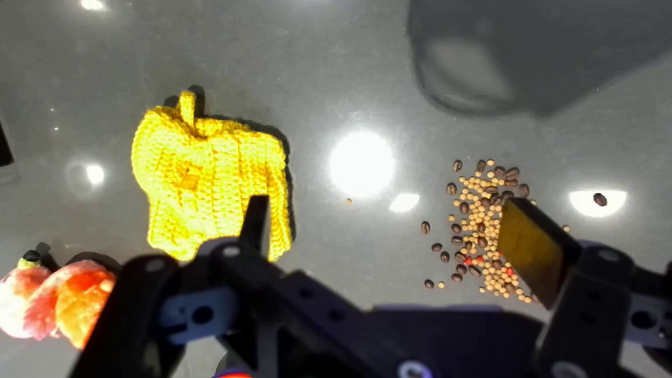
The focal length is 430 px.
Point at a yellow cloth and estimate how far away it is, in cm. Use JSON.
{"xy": [207, 163], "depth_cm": 44.2}
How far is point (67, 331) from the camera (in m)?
0.50
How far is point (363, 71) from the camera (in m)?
0.41
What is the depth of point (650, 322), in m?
0.11
